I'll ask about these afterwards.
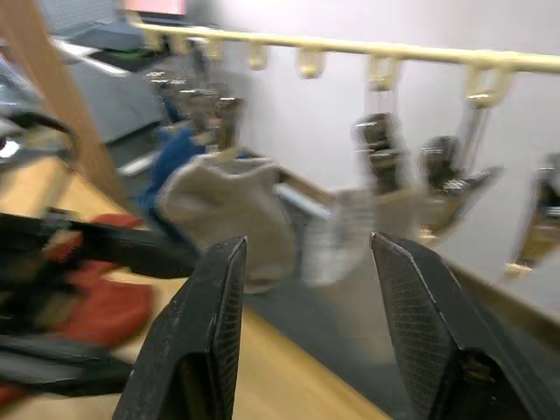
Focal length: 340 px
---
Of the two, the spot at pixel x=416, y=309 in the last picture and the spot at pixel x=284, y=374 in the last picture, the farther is the spot at pixel x=284, y=374 in the last picture.
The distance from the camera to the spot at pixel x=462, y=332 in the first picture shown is 6.0 centimetres.
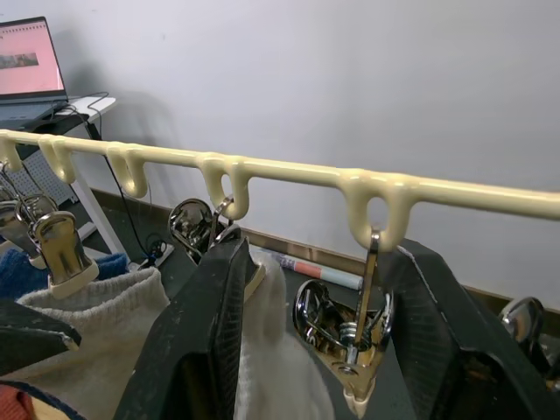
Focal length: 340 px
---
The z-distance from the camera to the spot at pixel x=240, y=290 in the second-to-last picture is 8.3 centimetres.
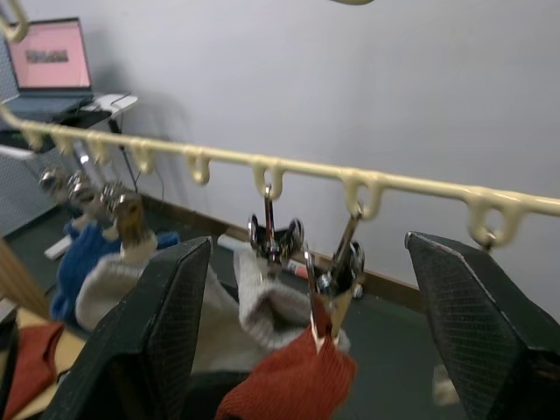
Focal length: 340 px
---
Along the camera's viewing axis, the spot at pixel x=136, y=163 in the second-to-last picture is 11.6 centimetres out.
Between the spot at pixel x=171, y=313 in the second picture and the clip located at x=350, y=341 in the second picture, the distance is 5.1 centimetres.
